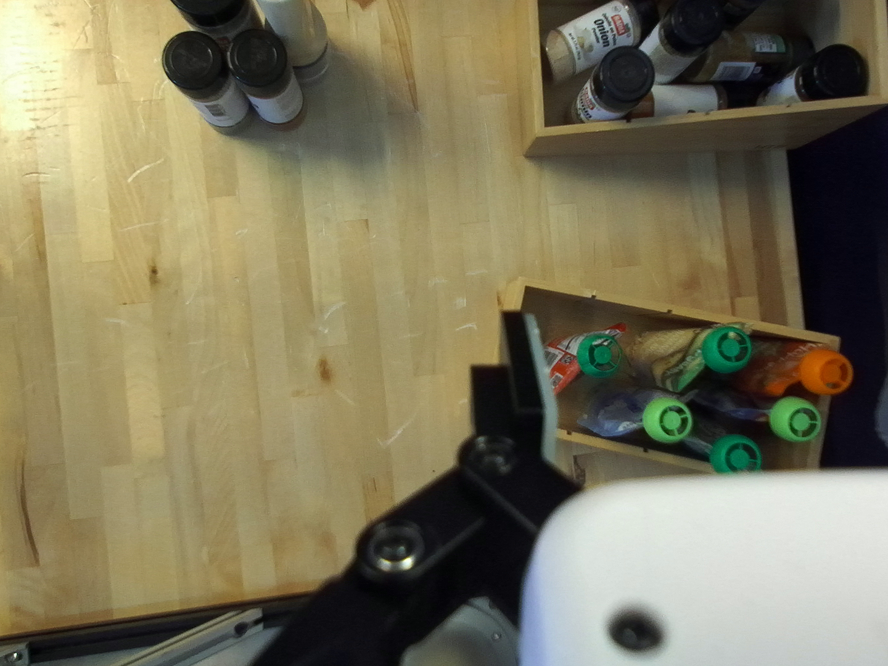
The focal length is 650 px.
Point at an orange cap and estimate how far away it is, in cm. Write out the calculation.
Location: (826, 369)
Edges: (826, 349), (826, 394)
Size in pixels = 394 - 349 = 45 px
Actual size ≈ 3.2 cm
Distance from the camera = focal length × actual size / size in pixels = 650 × 3.2 / 45 = 46.2 cm
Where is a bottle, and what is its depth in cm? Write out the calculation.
Location: (192, 63)
Edges: (187, 97), (227, 70)
Size in pixels = √((227 - 187)² + (97 - 70)²) = 48 px
Actual size ≈ 3.6 cm
Distance from the camera = focal length × actual size / size in pixels = 650 × 3.6 / 48 = 48.8 cm
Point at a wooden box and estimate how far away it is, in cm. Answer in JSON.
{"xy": [756, 132], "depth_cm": 57.0}
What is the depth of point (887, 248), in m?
0.719
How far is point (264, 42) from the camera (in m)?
0.480
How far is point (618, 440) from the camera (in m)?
0.592
